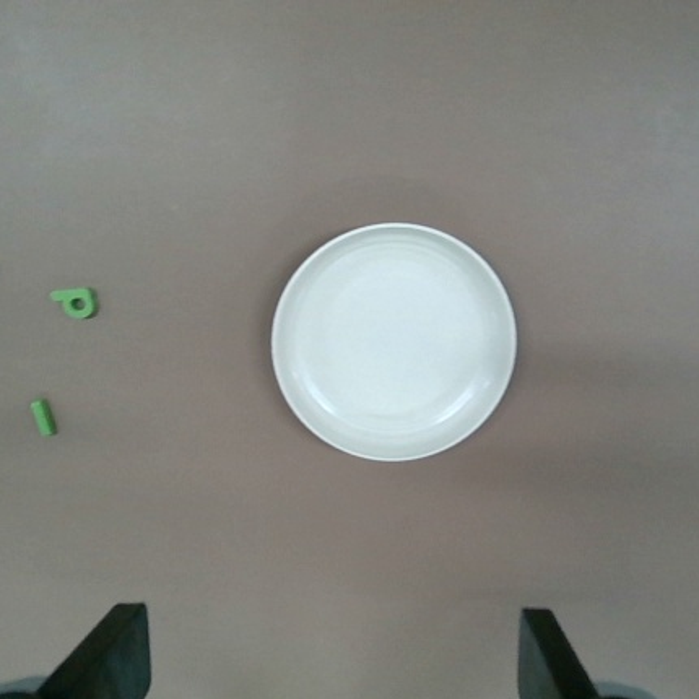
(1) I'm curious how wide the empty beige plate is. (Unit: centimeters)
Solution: 20.1 cm
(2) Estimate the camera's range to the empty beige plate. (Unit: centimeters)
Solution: 53.5 cm
